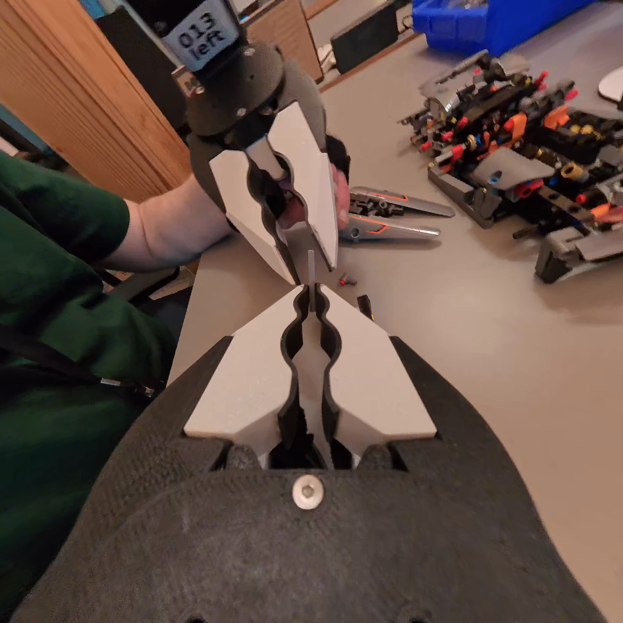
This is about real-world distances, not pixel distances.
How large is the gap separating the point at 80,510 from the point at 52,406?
83 millimetres

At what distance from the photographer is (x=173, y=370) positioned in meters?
0.266

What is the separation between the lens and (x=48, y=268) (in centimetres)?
24.9

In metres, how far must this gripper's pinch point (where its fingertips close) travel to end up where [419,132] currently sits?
0.283

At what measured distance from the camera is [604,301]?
0.150 metres

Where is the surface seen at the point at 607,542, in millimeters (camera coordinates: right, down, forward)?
(119, 93, 105)

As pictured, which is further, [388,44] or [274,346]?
[388,44]

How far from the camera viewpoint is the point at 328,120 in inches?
18.29

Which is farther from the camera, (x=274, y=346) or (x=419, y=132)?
(x=419, y=132)

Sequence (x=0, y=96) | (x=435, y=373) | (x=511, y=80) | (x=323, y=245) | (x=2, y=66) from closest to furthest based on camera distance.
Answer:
(x=435, y=373) → (x=323, y=245) → (x=511, y=80) → (x=2, y=66) → (x=0, y=96)

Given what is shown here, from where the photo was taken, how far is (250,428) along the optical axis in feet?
0.212

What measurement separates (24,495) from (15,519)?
1.3cm

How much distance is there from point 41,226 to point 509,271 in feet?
1.480

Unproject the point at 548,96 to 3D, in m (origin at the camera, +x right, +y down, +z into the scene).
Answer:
(0.163, -0.148, 0.180)

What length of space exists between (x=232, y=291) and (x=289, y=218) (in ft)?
0.408

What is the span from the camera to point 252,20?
49.2 cm

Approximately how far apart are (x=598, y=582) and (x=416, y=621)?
0.427ft

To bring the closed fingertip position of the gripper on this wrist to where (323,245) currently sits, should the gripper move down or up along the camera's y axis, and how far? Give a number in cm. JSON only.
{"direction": "up", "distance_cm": 2.2}

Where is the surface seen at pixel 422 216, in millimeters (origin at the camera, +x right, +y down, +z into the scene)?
(104, -89, 245)

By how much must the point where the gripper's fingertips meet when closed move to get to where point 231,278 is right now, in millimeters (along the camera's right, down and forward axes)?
(-98, -25, 165)

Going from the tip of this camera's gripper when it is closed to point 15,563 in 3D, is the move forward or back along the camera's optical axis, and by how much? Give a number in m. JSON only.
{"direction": "forward", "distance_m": 0.023}

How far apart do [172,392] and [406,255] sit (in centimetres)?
20.9

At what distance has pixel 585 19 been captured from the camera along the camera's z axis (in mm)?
312

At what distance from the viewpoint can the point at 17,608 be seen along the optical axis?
181 mm

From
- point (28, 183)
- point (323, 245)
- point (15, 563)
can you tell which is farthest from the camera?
point (28, 183)

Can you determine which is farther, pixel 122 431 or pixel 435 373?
pixel 122 431

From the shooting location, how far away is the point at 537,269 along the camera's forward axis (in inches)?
6.70
